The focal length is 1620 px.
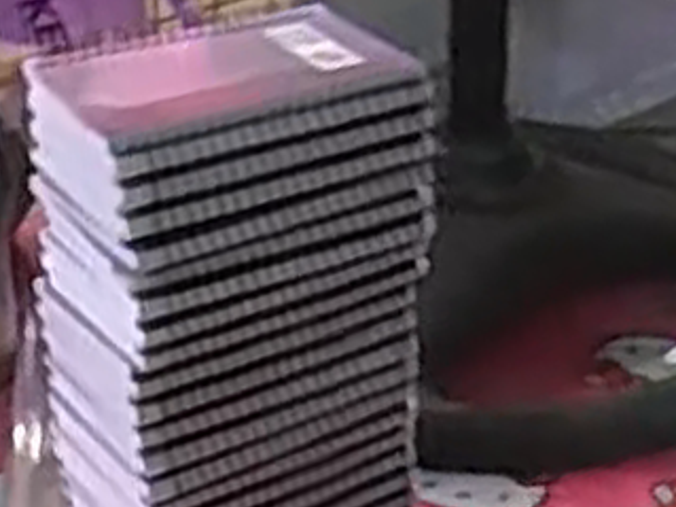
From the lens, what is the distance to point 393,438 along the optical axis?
68.5 centimetres

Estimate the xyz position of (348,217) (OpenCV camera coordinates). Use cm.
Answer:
(0.4, -1.4, 62.0)

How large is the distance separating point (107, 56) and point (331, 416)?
0.562ft

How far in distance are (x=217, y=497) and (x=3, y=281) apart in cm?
31.0

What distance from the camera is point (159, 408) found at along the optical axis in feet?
2.000

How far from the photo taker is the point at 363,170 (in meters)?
0.612

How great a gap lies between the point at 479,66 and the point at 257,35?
379mm

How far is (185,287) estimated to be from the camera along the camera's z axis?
1.943 ft

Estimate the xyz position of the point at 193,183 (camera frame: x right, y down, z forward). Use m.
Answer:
(-0.051, -0.025, 0.576)

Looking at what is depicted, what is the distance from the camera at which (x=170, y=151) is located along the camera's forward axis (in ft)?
1.857

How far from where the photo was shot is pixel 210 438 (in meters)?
0.631

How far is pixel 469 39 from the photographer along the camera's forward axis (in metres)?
1.002

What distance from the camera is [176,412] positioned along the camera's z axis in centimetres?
61.6

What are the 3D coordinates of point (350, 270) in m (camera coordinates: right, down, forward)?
(0.005, 0.007, 0.634)

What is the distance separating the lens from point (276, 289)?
0.618 metres
